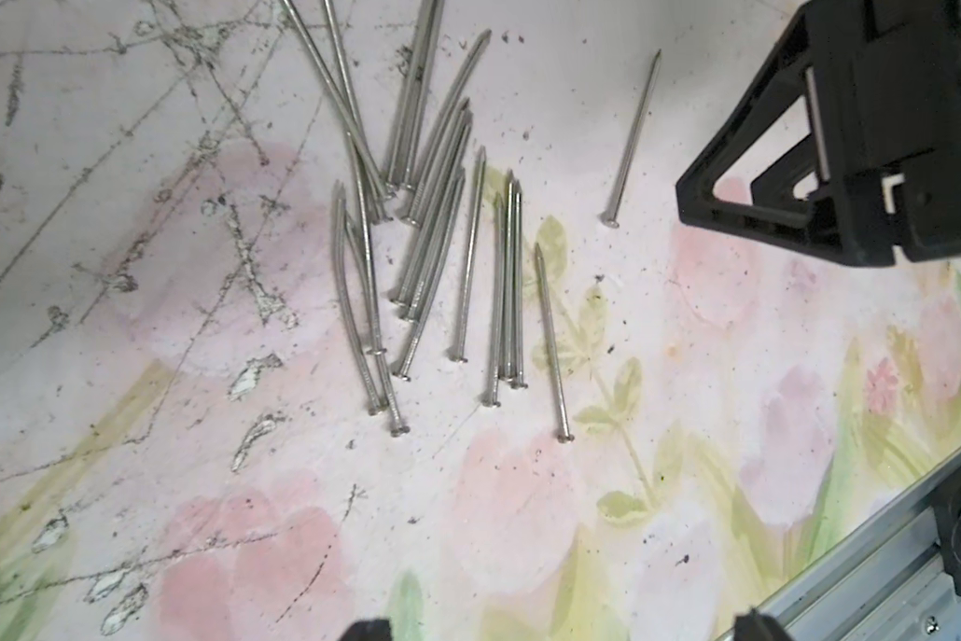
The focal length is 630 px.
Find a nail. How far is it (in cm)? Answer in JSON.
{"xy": [614, 202], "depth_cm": 26.3}
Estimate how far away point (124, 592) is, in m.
0.189
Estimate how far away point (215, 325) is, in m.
0.197
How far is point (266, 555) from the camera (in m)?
0.207
